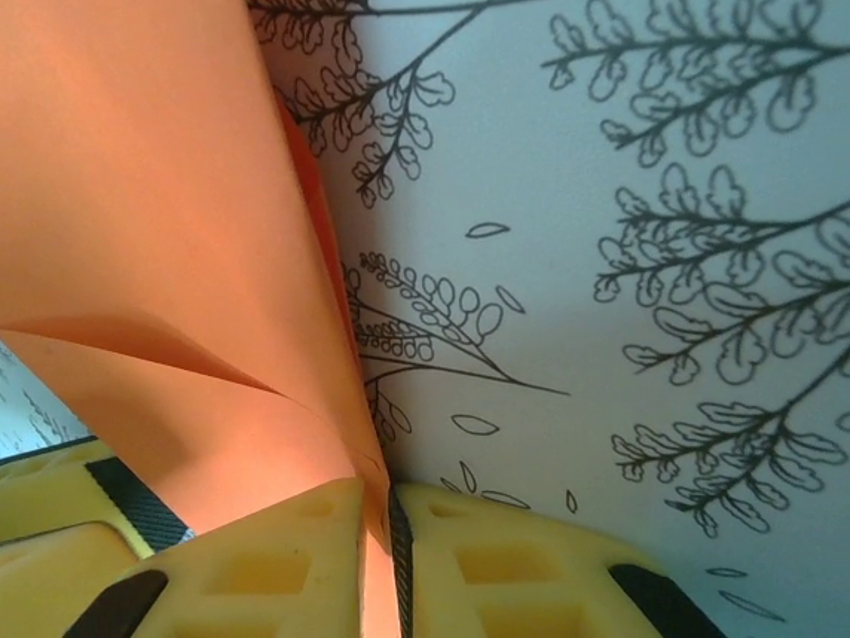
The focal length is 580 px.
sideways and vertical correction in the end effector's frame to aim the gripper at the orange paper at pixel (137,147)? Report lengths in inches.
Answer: left: 1.4 / up: 2.1
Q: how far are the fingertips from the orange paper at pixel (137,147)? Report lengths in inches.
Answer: 2.6
